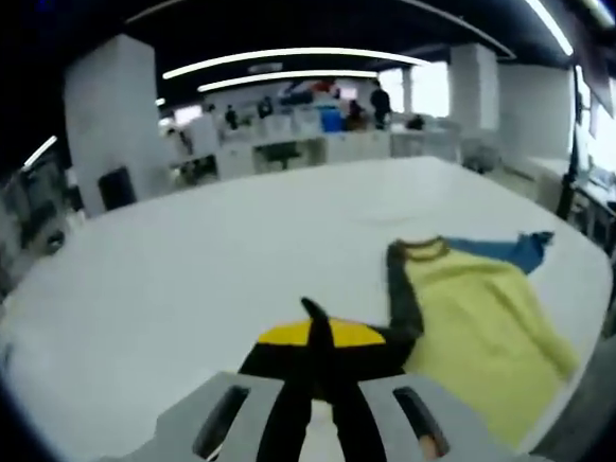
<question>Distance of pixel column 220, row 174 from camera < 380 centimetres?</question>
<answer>Yes.</answer>
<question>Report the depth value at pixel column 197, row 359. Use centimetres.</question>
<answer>25.7 centimetres.</answer>
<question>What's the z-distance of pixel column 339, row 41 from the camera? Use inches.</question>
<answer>Around 145.0 inches.</answer>
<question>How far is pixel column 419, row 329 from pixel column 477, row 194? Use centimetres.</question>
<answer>My estimate is 68.0 centimetres.</answer>
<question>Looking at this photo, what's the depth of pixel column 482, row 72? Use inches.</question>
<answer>Close to 92.0 inches.</answer>
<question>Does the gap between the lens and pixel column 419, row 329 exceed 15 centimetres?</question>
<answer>Yes.</answer>
